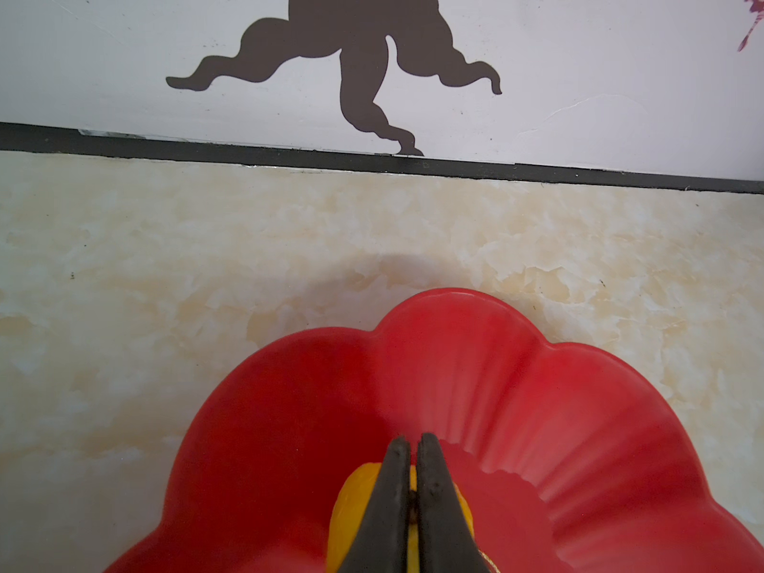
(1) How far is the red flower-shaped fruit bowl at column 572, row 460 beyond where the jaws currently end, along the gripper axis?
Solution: Around 1.7 inches.
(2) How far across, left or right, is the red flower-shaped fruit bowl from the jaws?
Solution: 3.3 inches right.
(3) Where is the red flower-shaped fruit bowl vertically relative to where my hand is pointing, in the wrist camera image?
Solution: 2.5 inches down.
